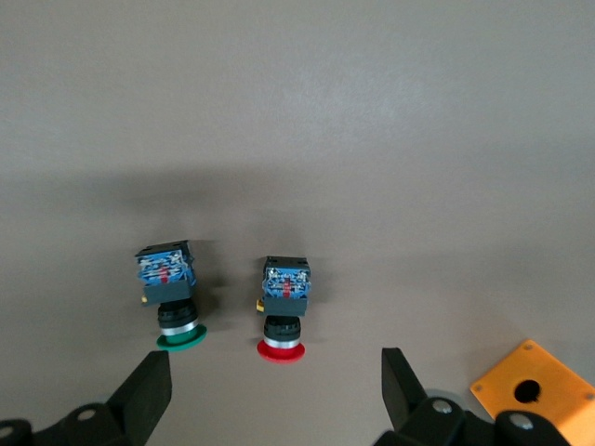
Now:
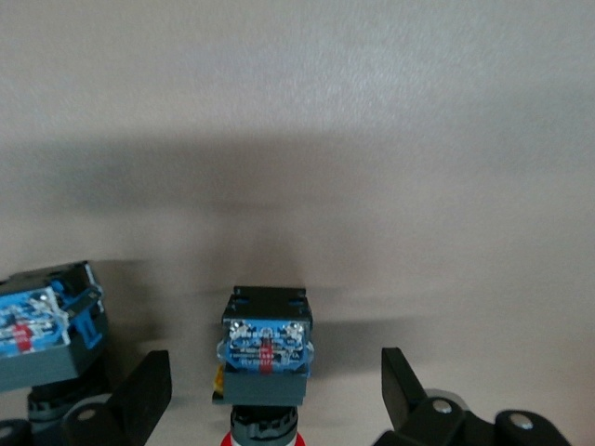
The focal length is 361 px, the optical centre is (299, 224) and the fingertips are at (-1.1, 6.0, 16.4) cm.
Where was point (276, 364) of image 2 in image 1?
[292, 292]
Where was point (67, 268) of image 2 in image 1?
[180, 242]
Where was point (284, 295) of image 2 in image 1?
[295, 260]
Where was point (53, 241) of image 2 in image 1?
[171, 228]
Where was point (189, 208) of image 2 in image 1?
[243, 211]
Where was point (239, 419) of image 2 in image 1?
[271, 323]
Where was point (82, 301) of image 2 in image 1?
[188, 260]
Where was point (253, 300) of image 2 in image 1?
[279, 262]
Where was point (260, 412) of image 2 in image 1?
[282, 319]
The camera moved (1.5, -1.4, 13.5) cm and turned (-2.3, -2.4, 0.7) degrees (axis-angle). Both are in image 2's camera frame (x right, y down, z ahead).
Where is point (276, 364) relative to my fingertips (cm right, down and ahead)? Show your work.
Same point in image 1: (292, 292)
Lens distortion: small
With the camera's turn undone = (292, 292) rotated by (2.3, 2.4, -0.7) degrees = (308, 277)
Disparity in y = 277 - 364 = -87 px
Pixels from centre = 277 - 224 = 53 px
Depth = (focal length * move down - pixels from centre * move ahead) / disparity = (361 * (-1.4) - 53 * 13.5) / (-87) = (-505.4 - 715.5) / (-87) = -1220.9 / (-87) = 14.0 cm
Right of the camera = (x - centre x) * depth / focal length = (276 - 299) * 14.0 / 361 = -0.9 cm
Down from the camera = (y - centre y) * depth / focal length = (364 - 224) * 14.0 / 361 = 5.4 cm
From the fingertips = (right, down, depth) - fingertips = (-0.9, 5.4, 14.0) - (-1.1, 6.0, 16.4) = (0.2, -0.6, -2.4) cm
Between the fingers? yes
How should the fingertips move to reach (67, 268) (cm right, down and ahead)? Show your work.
Same point in image 1: (180, 242)
Lens distortion: small
With the camera's turn undone = (180, 242) rotated by (2.3, 2.4, -0.7) degrees = (197, 229)
Disparity in x = 197 - 67 = 130 px
Pixels from centre = 197 - 299 = -102 px
Depth = (focal length * move right - pixels from centre * move ahead) / disparity = (361 * 1.5 - (-102) * 13.5) / 130 = (541.5 - (-1377)) / 130 = 1918.5 / 130 = 14.8 cm
Right of the camera = (x - centre x) * depth / focal length = (67 - 299) * 14.8 / 361 = -9.5 cm
Down from the camera = (y - centre y) * depth / focal length = (268 - 224) * 14.8 / 361 = 1.8 cm
From the fingertips = (right, down, depth) - fingertips = (-9.5, 1.8, 14.8) - (-1.1, 6.0, 16.4) = (-8.4, -4.2, -1.6) cm
Between the fingers? no
